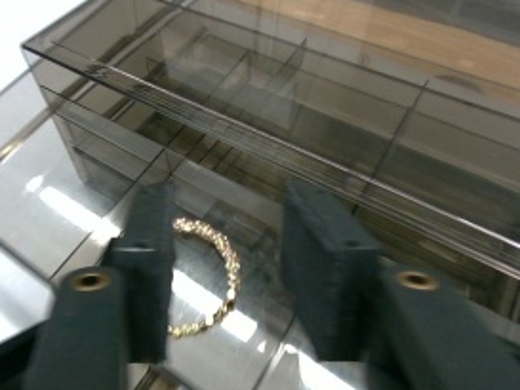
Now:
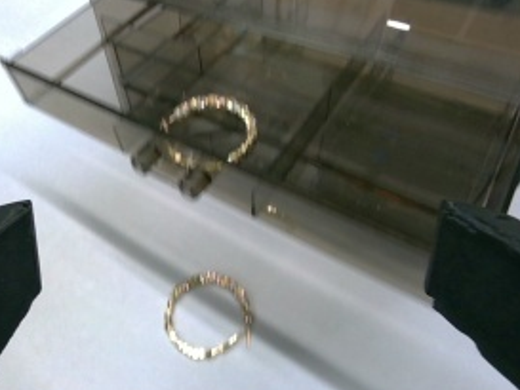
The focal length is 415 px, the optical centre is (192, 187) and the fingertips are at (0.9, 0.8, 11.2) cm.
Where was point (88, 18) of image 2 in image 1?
[26, 86]
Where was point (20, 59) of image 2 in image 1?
out of view
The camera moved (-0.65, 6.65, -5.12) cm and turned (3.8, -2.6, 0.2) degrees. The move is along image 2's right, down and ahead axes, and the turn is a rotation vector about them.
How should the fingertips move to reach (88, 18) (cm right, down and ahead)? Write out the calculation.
Match in image 1: (26, 86)
Lens distortion: small
Without the rotation = (26, 86) rotated by (-3.8, 2.6, -0.2) degrees = (49, 117)
Parallax in y = 117 - 18 = 99 px
Pixels from centre = 117 - 187 = -70 px
Depth = (focal length × move down - pixels from centre × move ahead) / parallax = (415 × 6.65 - (-70) × (-5.12)) / 99 = (2759.75 - 358.4) / 99 = 2401.35 / 99 = 24.3 cm
Right of the camera = (x - centre x) × depth / focal length = (88 - 192) × 24.3 / 415 = -6.1 cm
Down from the camera = (y - centre y) × depth / focal length = (18 - 187) × 24.3 / 415 = -9.9 cm
Offset = (right, down, depth) - fingertips = (-6.1, -9.9, 24.3) - (0.9, 0.8, 11.2) = (-7.0, -10.7, 13.1) cm
Would closing now pinch that exact spot? no
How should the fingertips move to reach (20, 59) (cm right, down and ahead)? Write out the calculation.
Match in image 1: out of view, so can't triangulate
Depth ≈ 21.1 cm
Right of the camera = (x - centre x) × depth / focal length = (20 - 192) × 21.1 / 415 = -8.7 cm
Down from the camera = (y - centre y) × depth / focal length = (59 - 187) × 21.1 / 415 = -6.5 cm
Offset = (right, down, depth) - fingertips = (-8.7, -6.5, 21.1) - (0.9, 0.8, 11.2) = (-9.6, -7.3, 9.9) cm
Would closing now pinch that exact spot? no
